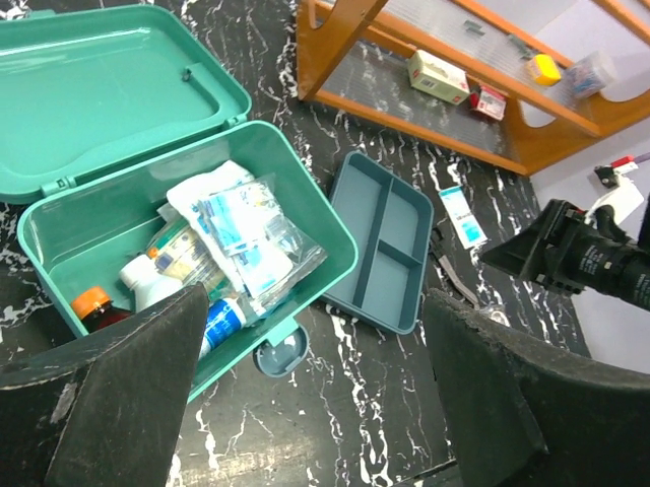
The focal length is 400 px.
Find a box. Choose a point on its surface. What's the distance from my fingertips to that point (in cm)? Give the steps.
Where the fingertips would meet: at (312, 296), depth ≈ 14.9 cm
Box: at (434, 76), depth ≈ 67.6 cm
Ahead = object depth - fingertip depth = 67.6 - 14.9 = 52.7 cm
Right of the fingertips ≈ 20.1 cm
Down from the fingertips ≈ -30.9 cm
Straight-line distance = sqrt(ahead^2 + right^2 + down^2) = sqrt(52.7^2 + 20.1^2 + (-30.9)^2) = 64.3 cm
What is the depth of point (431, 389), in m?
0.505
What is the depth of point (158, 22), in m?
0.381
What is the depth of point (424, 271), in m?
0.530
